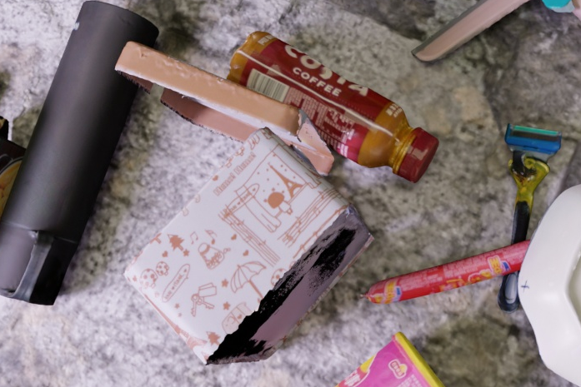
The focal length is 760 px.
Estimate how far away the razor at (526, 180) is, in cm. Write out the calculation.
Opposite edges: (524, 126), (516, 310)
Physical size across the view ≈ 14.1 cm
Size in pixels = √((524 − 516)² + (310 − 126)²) = 184 px
Distance from the camera = focal length × physical size / size in pixels = 760 × 14.1 / 184 = 58.2 cm
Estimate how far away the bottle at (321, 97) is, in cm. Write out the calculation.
Opposite edges: (233, 53), (431, 161)
Physical size across the view ≈ 18.0 cm
Size in pixels = √((431 − 233)² + (161 − 53)²) = 226 px
Distance from the camera = focal length × physical size / size in pixels = 760 × 18.0 / 226 = 60.5 cm
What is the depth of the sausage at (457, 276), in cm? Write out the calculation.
Opposite edges: (366, 299), (525, 255)
Physical size across the view ≈ 12.3 cm
Size in pixels = √((525 − 366)² + (299 − 255)²) = 165 px
Distance from the camera = focal length × physical size / size in pixels = 760 × 12.3 / 165 = 56.7 cm
